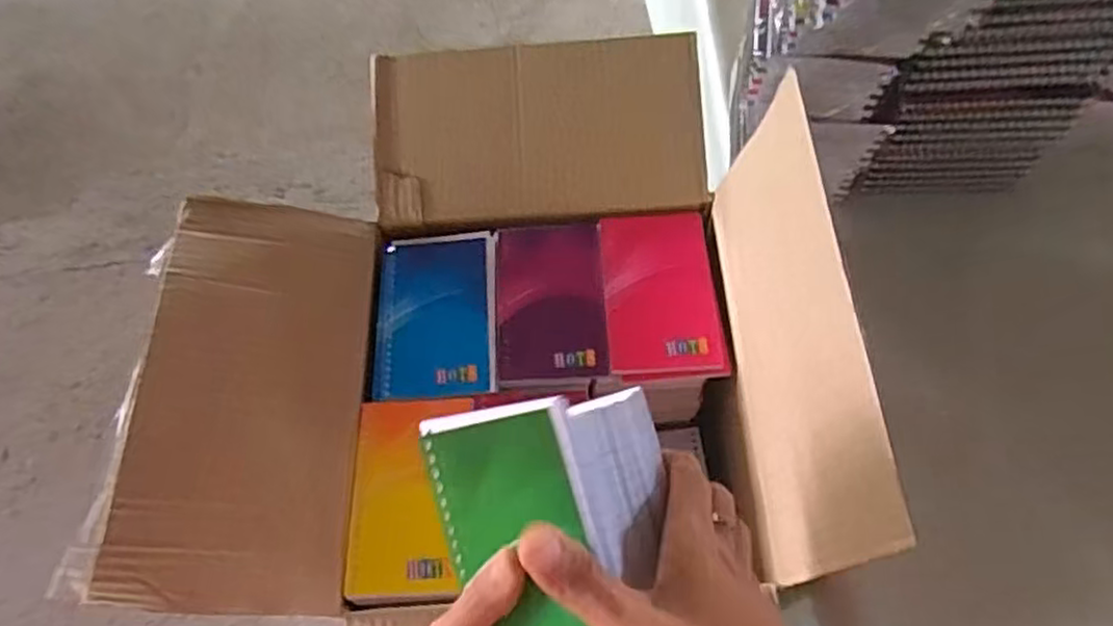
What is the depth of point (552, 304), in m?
0.57
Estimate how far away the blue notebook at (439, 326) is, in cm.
56.9
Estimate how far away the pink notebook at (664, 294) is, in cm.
58.1
